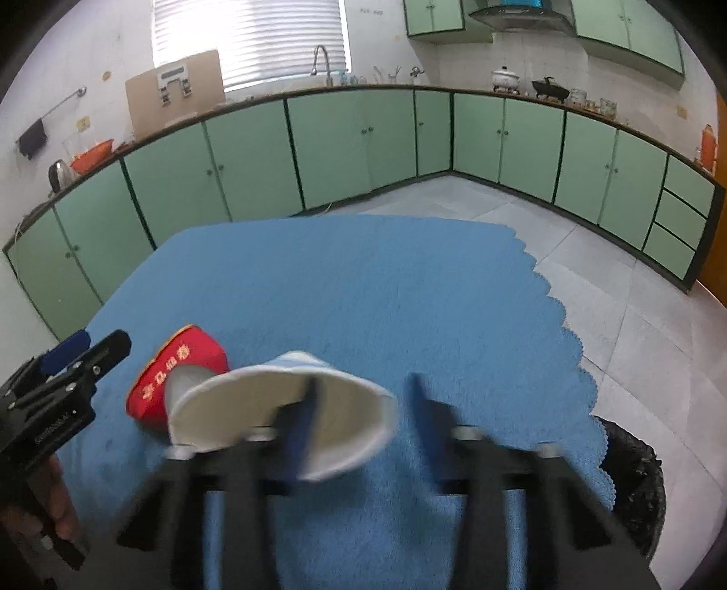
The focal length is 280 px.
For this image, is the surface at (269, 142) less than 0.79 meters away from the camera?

Nope

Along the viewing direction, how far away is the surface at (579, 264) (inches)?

43.1 inches

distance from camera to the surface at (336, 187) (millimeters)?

1572 millimeters

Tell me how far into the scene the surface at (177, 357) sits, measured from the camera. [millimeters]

166 millimeters

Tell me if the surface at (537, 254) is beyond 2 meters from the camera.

Nope

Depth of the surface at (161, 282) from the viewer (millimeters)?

299 millimeters

